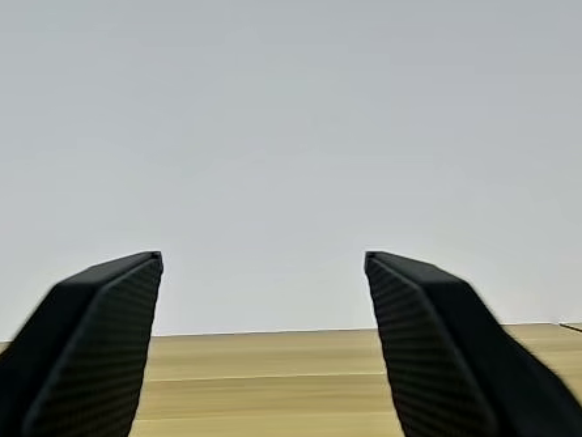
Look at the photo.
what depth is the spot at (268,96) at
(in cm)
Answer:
About 67.3 cm.
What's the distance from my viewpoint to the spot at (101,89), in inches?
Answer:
I'd say 26.2 in.
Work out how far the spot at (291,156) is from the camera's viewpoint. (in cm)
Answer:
Around 68.6 cm.
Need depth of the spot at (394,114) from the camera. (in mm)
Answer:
Roughly 685 mm from the viewpoint.
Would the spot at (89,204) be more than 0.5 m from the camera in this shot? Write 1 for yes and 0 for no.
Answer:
1
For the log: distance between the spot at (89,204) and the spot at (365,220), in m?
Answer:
Roughly 0.490 m.
